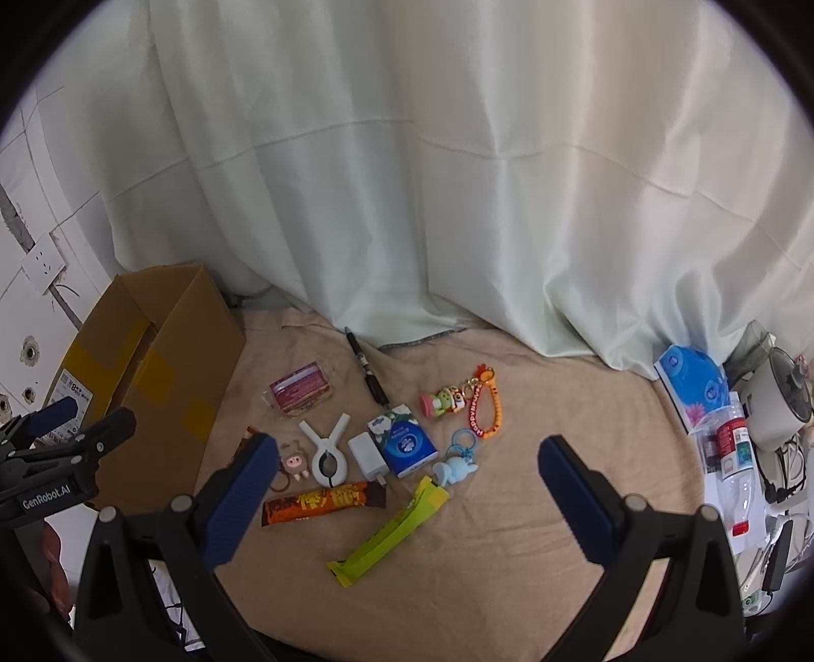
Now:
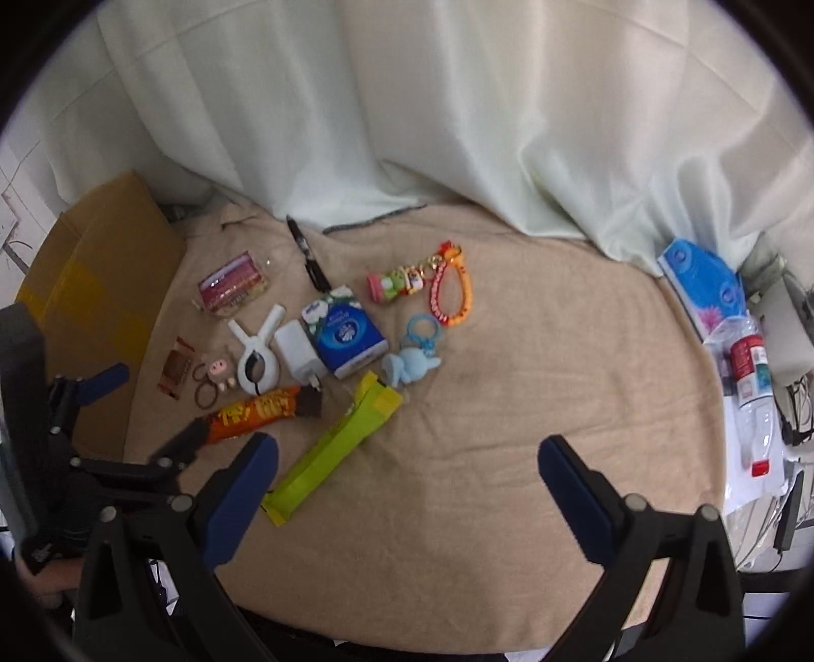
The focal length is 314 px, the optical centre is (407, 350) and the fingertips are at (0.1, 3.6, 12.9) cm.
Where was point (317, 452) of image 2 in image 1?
[384, 535]
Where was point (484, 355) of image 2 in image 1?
[509, 459]
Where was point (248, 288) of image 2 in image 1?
[317, 395]
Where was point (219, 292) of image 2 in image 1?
[292, 396]
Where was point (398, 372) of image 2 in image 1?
[446, 476]
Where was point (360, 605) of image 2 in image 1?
[408, 643]
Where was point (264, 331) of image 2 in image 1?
[334, 434]
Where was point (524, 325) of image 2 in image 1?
[540, 434]
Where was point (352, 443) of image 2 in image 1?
[411, 527]
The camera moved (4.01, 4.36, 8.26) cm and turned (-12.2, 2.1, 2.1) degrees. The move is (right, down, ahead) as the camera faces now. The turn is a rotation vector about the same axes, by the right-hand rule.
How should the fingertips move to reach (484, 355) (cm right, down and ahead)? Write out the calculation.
Match in image 1: (509, 459)
Lens distortion: too large to triangulate
Estimated depth: about 26.9 cm
Right of the camera = (x - centre x) * depth / focal length = (484 - 407) * 26.9 / 314 = 6.6 cm
Down from the camera = (y - centre y) * depth / focal length = (355 - 350) * 26.9 / 314 = 0.4 cm
Offset = (right, down, depth) - fingertips = (6.6, 0.4, 26.9) - (0.1, 3.6, 12.9) = (6.5, -3.2, 14.0) cm
Would the fingertips close on that exact spot? no
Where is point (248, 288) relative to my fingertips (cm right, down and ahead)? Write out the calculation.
Match in image 1: (317, 395)
Lens distortion: too large to triangulate
Estimated depth: about 28.8 cm
Right of the camera: about -16.2 cm
Down from the camera: about -6.3 cm
Offset = (right, down, depth) - fingertips = (-16.2, -6.3, 28.8) - (0.1, 3.6, 12.9) = (-16.3, -9.9, 15.9) cm
Would the fingertips close on that exact spot? no
